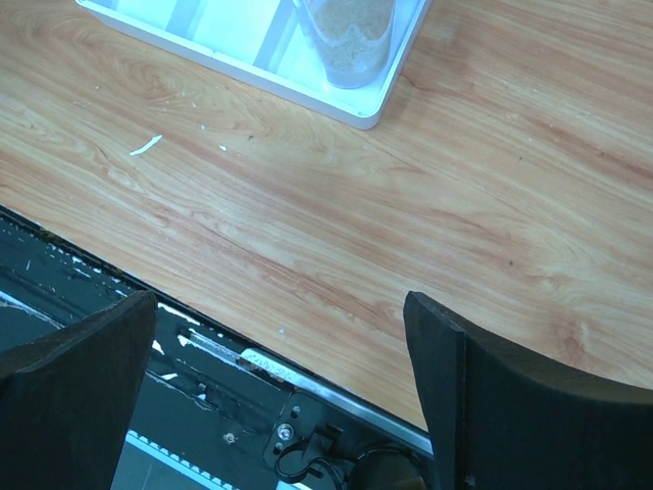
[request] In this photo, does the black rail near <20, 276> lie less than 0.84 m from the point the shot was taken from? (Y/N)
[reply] Y
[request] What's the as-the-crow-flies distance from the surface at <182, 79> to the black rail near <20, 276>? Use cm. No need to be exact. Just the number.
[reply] 24
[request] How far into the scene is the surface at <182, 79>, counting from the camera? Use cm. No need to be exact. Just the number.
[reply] 37
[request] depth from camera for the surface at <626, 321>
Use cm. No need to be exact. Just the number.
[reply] 34
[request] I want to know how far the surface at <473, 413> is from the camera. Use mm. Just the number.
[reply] 94
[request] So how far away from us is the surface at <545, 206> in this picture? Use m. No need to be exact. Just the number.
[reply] 0.35
